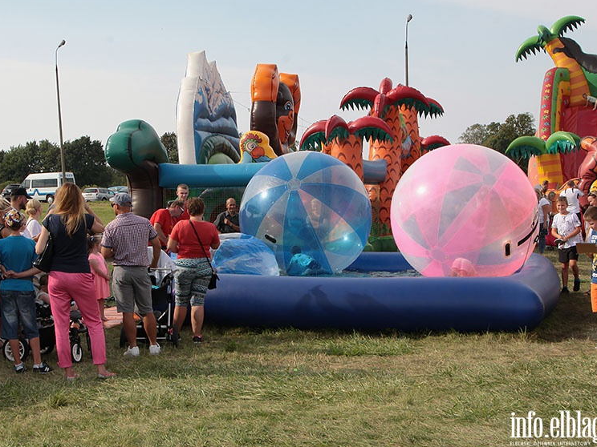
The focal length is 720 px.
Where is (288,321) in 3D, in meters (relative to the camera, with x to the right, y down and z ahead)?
(-0.10, 0.97, 7.09)

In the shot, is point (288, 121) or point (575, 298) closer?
point (575, 298)

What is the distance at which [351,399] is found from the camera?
4.70 m

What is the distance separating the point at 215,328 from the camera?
7335 mm

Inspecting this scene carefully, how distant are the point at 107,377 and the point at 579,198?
1264 centimetres

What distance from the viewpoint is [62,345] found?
17.6 feet

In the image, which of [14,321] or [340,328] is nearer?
[14,321]

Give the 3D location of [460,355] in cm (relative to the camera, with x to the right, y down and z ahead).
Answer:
(136, 111, 608)

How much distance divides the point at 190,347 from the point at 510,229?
3402mm

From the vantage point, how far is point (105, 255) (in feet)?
19.7

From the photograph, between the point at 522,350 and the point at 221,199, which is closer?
the point at 522,350

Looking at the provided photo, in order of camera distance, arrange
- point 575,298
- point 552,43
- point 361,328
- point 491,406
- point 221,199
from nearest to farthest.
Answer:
point 491,406 → point 361,328 → point 575,298 → point 221,199 → point 552,43

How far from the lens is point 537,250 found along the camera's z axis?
585 inches

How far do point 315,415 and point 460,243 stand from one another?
3495 millimetres

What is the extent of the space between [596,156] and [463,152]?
9.39 meters

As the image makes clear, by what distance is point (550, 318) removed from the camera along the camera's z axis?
791cm

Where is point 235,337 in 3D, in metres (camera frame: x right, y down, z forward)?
(-0.61, 1.11, 6.98)

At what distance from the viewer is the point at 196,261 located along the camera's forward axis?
6.69 metres

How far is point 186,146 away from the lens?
54.5 ft

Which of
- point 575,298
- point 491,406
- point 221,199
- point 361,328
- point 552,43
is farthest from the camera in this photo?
point 552,43

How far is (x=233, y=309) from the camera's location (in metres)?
7.18

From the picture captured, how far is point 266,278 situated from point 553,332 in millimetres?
2908

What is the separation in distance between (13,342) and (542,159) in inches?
563
